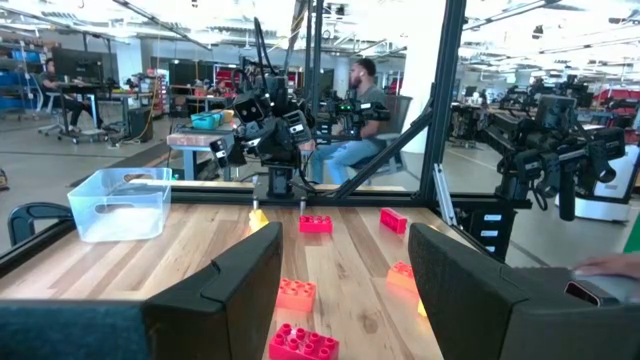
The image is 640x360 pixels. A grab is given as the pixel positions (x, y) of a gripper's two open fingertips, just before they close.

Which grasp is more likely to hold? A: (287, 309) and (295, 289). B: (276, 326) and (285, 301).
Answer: A

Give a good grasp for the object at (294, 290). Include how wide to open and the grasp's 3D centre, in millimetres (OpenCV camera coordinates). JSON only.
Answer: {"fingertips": [[278, 294], [321, 301]], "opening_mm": 57, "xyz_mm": [-29, 148, 416]}

